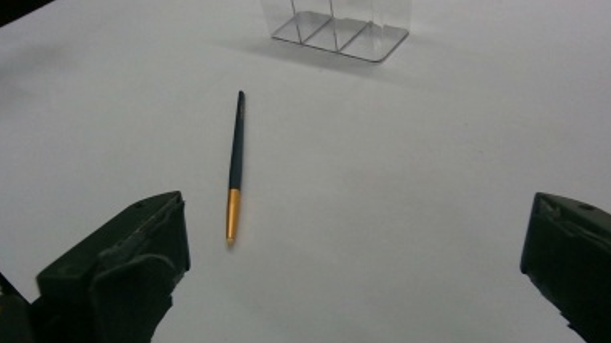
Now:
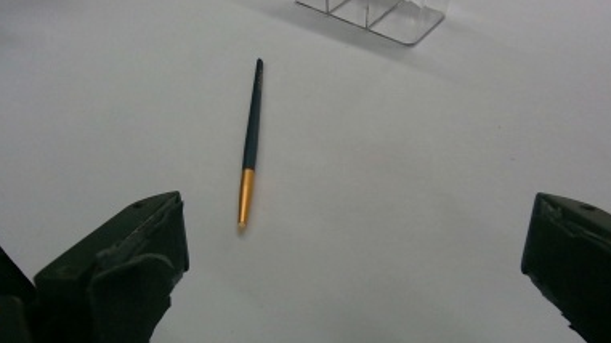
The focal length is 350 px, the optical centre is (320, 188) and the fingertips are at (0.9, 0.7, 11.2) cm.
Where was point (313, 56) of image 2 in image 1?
[290, 83]
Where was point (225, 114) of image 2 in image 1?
[211, 143]
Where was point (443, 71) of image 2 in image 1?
[410, 81]
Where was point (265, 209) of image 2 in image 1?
[252, 224]
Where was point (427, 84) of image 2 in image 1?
[396, 94]
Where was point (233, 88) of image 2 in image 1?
[218, 120]
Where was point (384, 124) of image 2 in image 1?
[358, 134]
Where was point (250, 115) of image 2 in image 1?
[234, 141]
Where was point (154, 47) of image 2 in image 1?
[146, 92]
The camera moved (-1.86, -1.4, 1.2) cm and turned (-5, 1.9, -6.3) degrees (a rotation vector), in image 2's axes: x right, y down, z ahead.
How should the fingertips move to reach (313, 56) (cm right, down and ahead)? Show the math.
Same point in image 1: (290, 83)
Lens distortion: small
Corrected for the turn = (290, 83) rotated by (5, -1.9, 6.3) degrees = (291, 45)
Shift in x = 291 - 313 = -22 px
Pixels from centre = 291 - 320 = -29 px
Depth = (focal length * move right - pixels from centre * move ahead) / shift = (350 * (-1.86) - (-29) * 1.2) / (-22) = (-651 - (-34.8)) / (-22) = -616.2 / (-22) = 28.0 cm
Right of the camera = (x - centre x) * depth / focal length = (313 - 320) * 28.0 / 350 = -0.6 cm
Down from the camera = (y - centre y) * depth / focal length = (56 - 188) * 28.0 / 350 = -10.6 cm
Offset = (right, down, depth) - fingertips = (-0.6, -10.6, 28.0) - (0.9, 0.7, 11.2) = (-1.5, -11.3, 16.8) cm
Between the fingers? no
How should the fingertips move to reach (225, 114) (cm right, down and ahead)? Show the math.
Same point in image 1: (211, 143)
Lens distortion: small
Corrected for the turn = (211, 143) rotated by (5, -1.9, 6.3) degrees = (204, 98)
Shift in x = 204 - 225 = -21 px
Pixels from centre = 204 - 320 = -116 px
Depth = (focal length * move right - pixels from centre * move ahead) / shift = (350 * (-1.86) - (-116) * 1.2) / (-21) = (-651 - (-139.2)) / (-21) = -511.8 / (-21) = 24.4 cm
Right of the camera = (x - centre x) * depth / focal length = (225 - 320) * 24.4 / 350 = -6.6 cm
Down from the camera = (y - centre y) * depth / focal length = (114 - 188) * 24.4 / 350 = -5.2 cm
Offset = (right, down, depth) - fingertips = (-6.6, -5.2, 24.4) - (0.9, 0.7, 11.2) = (-7.5, -5.9, 13.2) cm
Between the fingers? no
